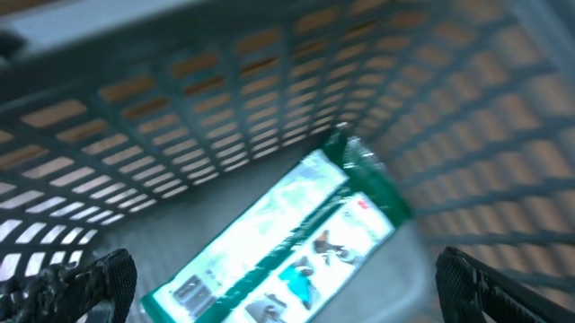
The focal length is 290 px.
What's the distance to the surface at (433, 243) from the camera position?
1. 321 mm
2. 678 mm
1
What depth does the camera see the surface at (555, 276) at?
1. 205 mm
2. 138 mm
1
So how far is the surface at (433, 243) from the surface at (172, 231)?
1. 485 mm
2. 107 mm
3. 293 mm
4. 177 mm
3
